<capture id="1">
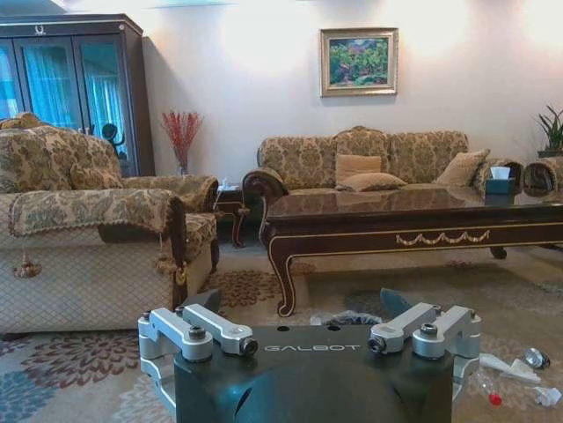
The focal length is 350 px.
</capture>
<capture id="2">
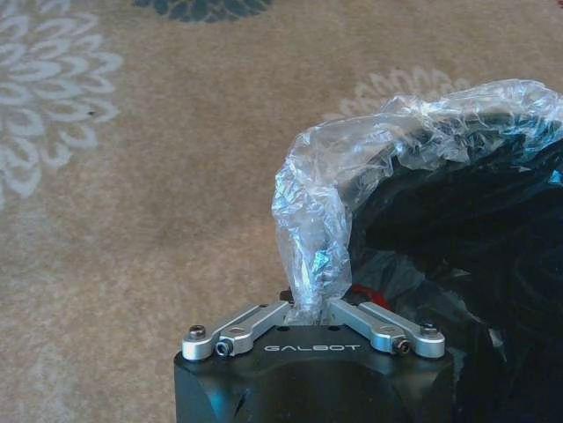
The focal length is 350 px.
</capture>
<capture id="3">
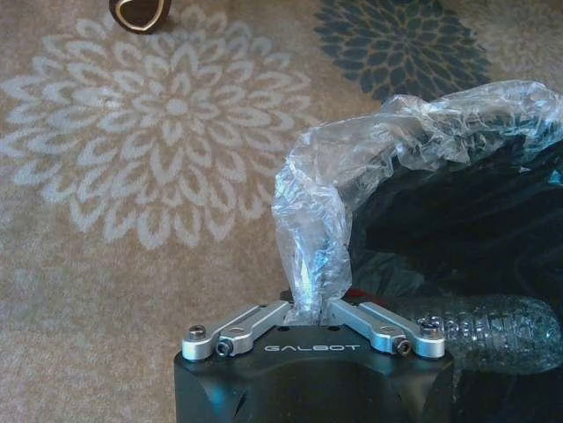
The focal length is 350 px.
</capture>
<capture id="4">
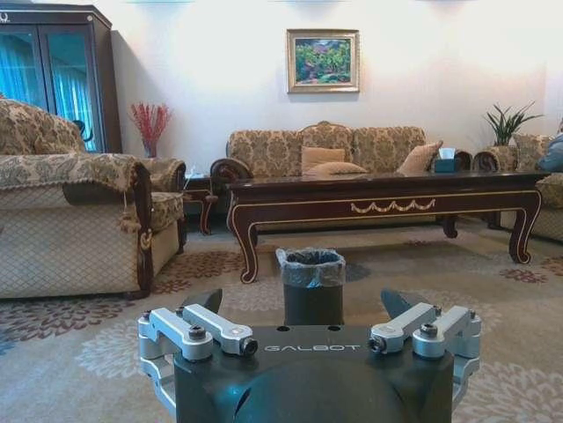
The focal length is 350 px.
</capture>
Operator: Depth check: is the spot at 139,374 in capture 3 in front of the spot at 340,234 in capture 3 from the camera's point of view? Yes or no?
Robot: no
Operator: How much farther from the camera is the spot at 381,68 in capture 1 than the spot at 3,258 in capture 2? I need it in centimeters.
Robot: 317
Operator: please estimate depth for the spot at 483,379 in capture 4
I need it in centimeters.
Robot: 94
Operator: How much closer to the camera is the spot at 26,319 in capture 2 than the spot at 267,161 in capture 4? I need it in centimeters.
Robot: 314
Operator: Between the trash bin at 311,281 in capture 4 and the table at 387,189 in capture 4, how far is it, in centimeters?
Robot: 85
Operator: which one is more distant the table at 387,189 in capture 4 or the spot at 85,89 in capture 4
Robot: spot at 85,89 in capture 4
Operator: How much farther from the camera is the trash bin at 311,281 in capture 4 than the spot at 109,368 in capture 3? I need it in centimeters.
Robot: 79
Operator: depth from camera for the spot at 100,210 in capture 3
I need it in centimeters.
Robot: 44
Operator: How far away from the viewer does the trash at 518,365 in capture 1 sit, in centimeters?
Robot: 122
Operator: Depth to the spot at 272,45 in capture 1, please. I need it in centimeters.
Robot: 355
